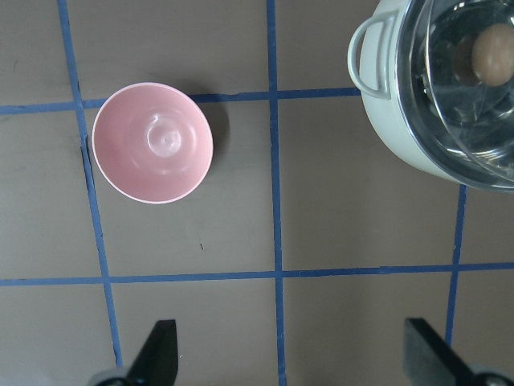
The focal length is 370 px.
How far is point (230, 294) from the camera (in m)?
0.517
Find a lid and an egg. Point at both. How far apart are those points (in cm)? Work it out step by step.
Lid: pixel (470, 34), depth ≈ 37.6 cm
Egg: pixel (493, 47), depth ≈ 36.3 cm
Difference across the image ≈ 2.5 cm
Depth difference = 37.6 - 36.3 = 1.3 cm
Distance = √(difference across the image² + depth difference²) = √(2.5² + 1.3²) = 2.8 cm
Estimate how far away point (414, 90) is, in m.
0.340
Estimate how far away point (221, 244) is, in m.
0.499
